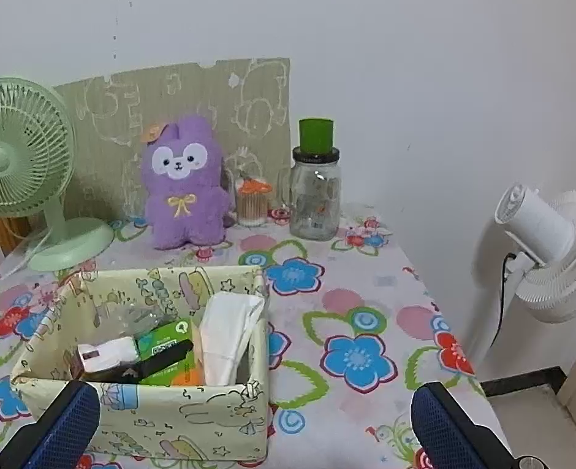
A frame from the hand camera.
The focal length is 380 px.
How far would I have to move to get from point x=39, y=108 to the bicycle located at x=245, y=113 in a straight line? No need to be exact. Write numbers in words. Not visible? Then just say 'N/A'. N/A
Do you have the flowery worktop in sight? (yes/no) yes
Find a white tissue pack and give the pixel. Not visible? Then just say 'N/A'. x=230, y=336
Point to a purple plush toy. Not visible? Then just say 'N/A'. x=187, y=185
